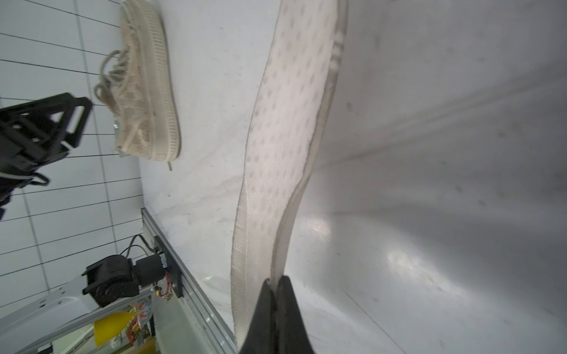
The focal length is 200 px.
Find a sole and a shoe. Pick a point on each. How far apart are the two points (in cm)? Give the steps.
Sole: at (164, 127), depth ≈ 33.6 cm
Shoe: at (133, 89), depth ≈ 31.8 cm
Offset in the image plane ≈ 6.6 cm
Depth offset = 33.6 - 31.8 = 1.8 cm
Distance = √(offset in the image plane² + depth offset²) = √(6.6² + 1.8²) = 6.8 cm
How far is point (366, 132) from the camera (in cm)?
11.6
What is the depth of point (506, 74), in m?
0.076
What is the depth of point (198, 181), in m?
0.309
